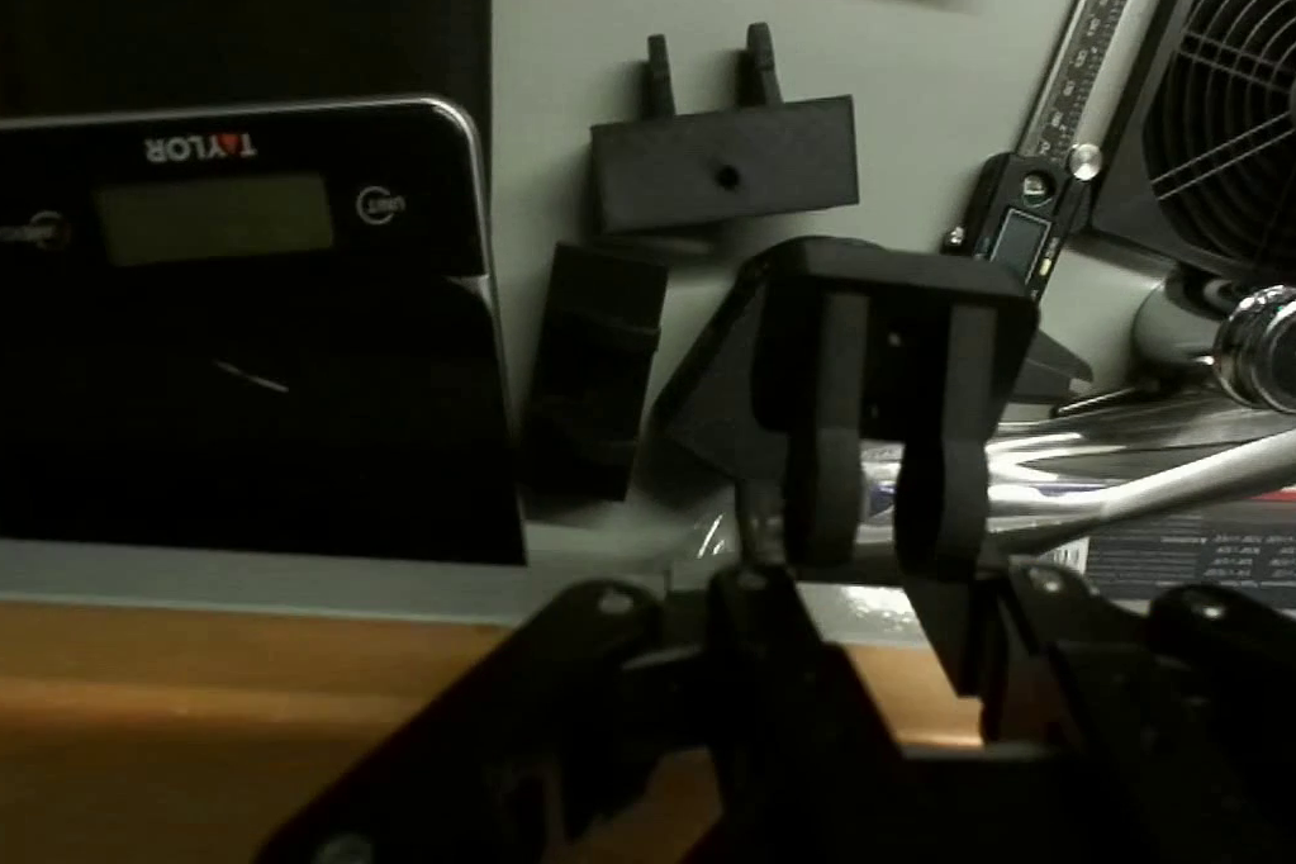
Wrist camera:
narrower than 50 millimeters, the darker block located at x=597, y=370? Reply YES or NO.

YES

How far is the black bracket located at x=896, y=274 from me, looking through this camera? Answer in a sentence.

The camera is separated from the black bracket located at x=896, y=274 by 135 millimeters.

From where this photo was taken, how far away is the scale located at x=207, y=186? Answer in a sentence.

The scale located at x=207, y=186 is at a depth of 254 millimeters.

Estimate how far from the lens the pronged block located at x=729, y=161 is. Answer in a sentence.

The camera's distance to the pronged block located at x=729, y=161 comes out to 265 millimeters.

